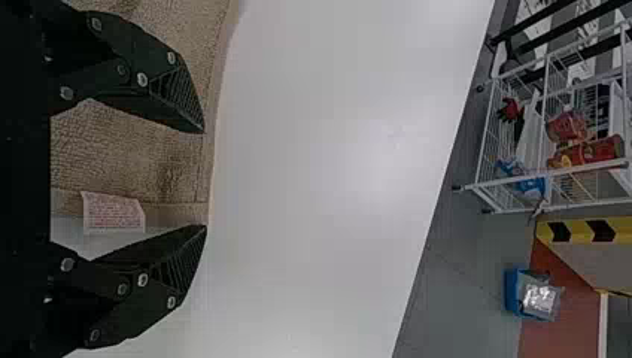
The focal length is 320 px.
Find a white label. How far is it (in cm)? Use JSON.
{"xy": [112, 214], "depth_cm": 17.2}
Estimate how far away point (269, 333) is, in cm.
21.3
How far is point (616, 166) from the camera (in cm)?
116.8
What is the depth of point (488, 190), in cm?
160.7
